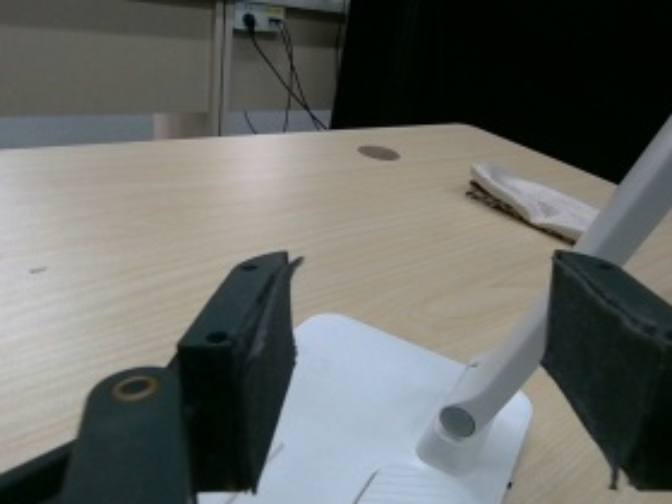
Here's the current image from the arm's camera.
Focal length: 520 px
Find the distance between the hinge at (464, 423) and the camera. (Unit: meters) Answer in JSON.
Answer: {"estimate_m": 0.20}
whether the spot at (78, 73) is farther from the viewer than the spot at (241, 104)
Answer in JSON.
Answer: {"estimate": false}
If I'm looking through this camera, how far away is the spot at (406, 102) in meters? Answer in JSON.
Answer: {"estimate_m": 1.62}
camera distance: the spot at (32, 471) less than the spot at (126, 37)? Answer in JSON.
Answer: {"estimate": true}
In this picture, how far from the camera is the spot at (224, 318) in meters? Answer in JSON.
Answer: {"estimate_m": 0.08}
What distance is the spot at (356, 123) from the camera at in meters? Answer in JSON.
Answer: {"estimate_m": 1.74}
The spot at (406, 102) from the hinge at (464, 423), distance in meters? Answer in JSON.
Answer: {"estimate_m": 1.54}
